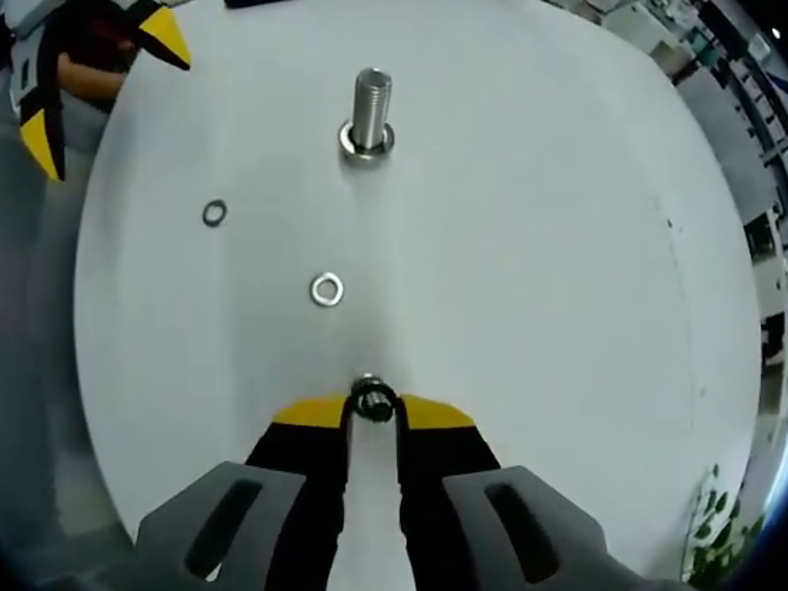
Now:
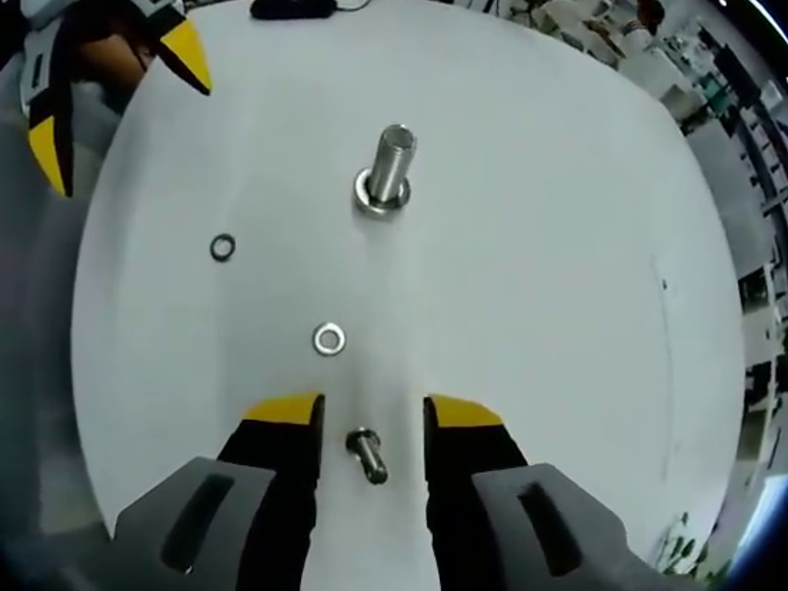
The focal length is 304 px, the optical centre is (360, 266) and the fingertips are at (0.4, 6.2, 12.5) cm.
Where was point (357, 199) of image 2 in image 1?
[343, 149]
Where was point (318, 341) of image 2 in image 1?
[316, 292]
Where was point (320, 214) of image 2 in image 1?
[307, 170]
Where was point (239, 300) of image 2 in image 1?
[234, 262]
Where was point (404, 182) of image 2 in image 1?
[387, 127]
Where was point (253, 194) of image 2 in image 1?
[240, 161]
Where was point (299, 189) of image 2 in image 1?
[284, 150]
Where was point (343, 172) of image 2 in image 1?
[326, 130]
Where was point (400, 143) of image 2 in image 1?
[376, 83]
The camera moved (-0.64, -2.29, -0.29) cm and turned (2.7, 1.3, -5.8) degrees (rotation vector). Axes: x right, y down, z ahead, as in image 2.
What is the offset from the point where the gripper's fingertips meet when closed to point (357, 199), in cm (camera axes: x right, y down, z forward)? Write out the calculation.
In image 1: (343, 149)
Lens distortion: too large to triangulate
Depth by eye ≈ 18.8 cm
Right of the camera = (x − centre x) × depth ÷ focal length = (357 − 360) × 18.8 ÷ 304 = -0.2 cm
Down from the camera = (y − centre y) × depth ÷ focal length = (199 − 266) × 18.8 ÷ 304 = -4.1 cm
Offset = (right, down, depth) − fingertips = (-0.2, -4.1, 18.8) − (0.4, 6.2, 12.5) = (-0.6, -10.3, 6.3) cm
Would the fingertips close on that exact spot? no
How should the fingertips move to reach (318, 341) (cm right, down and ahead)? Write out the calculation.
In image 1: (316, 292)
Lens distortion: small
Corrected for the turn = (316, 292) rotated by (-2.7, -1.3, 5.8) degrees = (306, 302)
Shift in y = 302 − 341 = -39 px
Pixels from centre = 302 − 266 = 36 px
Depth = (focal length × move down − pixels from centre × move ahead) ÷ shift = (304 × (-2.29) − 36 × (-0.29)) ÷ (-39) = (-696.16 − (-10.44)) ÷ (-39) = -685.72 ÷ (-39) = 17.6 cm
Right of the camera ≈ -2.5 cm
Down from the camera ≈ 4.5 cm
Offset = (right, down, depth) − fingertips = (-2.5, 4.5, 17.6) − (0.4, 6.2, 12.5) = (-2.9, -1.7, 5.1) cm
Would the fingertips close on that exact spot? no
